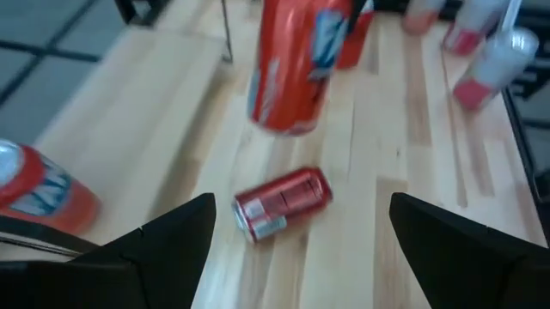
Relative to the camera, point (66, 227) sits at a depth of 0.292 metres.
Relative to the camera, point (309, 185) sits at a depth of 0.342 metres.
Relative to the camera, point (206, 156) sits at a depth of 0.437 metres.
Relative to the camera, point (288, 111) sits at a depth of 0.226 metres.
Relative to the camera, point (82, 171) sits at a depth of 0.369 metres.
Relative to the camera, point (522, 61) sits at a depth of 0.415 metres.
